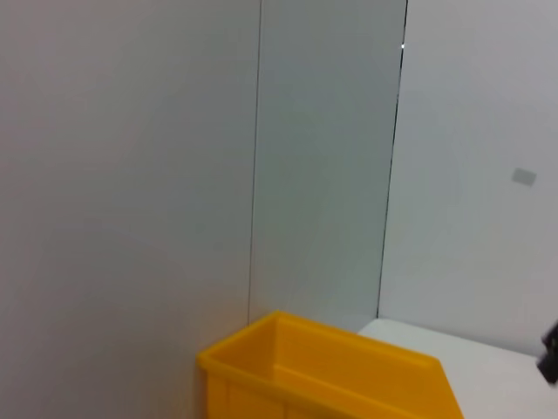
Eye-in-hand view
front-most of the pale grey wall seen at (x=131, y=157), the small grey plate seen at (x=524, y=177): The pale grey wall.
range to the point at (x=207, y=66): 43.8 cm.
line length the pale grey wall seen at (x=131, y=157) to the point at (x=261, y=213): 19.2 cm.
the point at (x=440, y=383) or the point at (x=459, y=394) in front: The point at (x=440, y=383).
